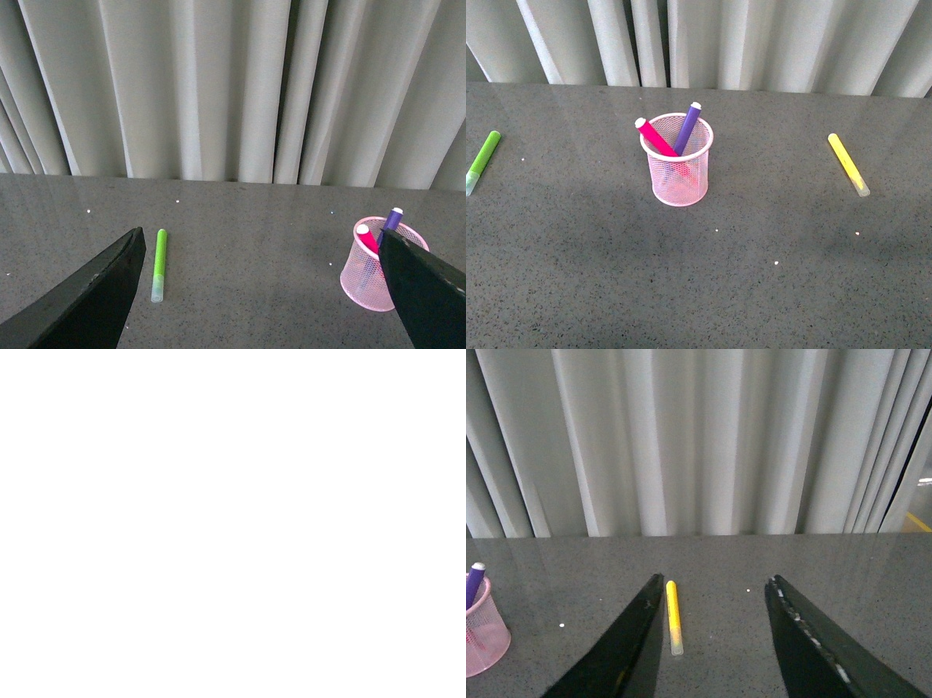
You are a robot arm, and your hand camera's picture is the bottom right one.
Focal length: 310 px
Compared with the fingertips, the cup at (469, 639) sits off to the side by 10.4 in to the left.
In the plane perpendicular to the gripper's axis, the tool must move to align with the purple pen at (470, 589) by 11.0 in to the left and 8.2 in down.
The approach-axis offset between the TCP and the cup at (469, 639) is 6.5 in.
The up/down move of the end effector in its own frame that lines it up with the cup at (469, 639) is 9.5 in down.
